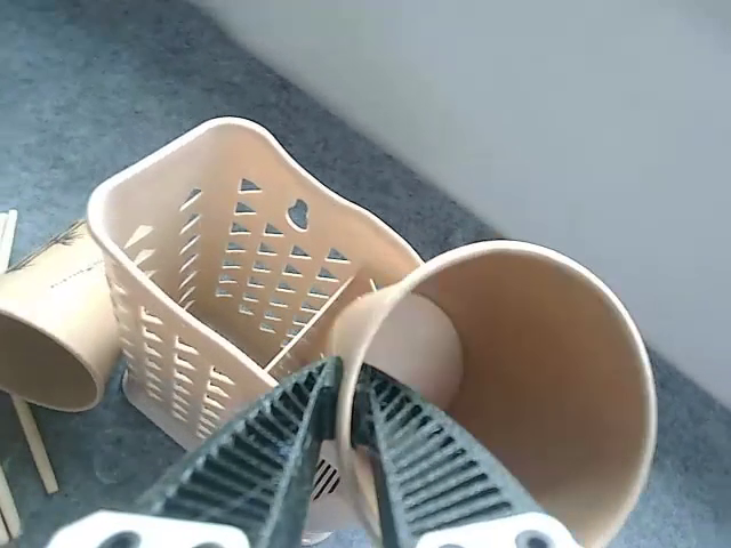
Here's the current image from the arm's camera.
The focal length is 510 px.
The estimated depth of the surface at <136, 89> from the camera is 15.1 inches.
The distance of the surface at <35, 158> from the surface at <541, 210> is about 14.2 inches.
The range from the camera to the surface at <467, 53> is 14.3 inches.
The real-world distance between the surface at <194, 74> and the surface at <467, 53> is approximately 8.5 inches.
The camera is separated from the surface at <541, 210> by 16.3 inches.
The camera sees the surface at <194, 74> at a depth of 16.3 inches.
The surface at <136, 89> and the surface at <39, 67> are 2.5 inches apart.
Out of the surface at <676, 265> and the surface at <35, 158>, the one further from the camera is the surface at <676, 265>.
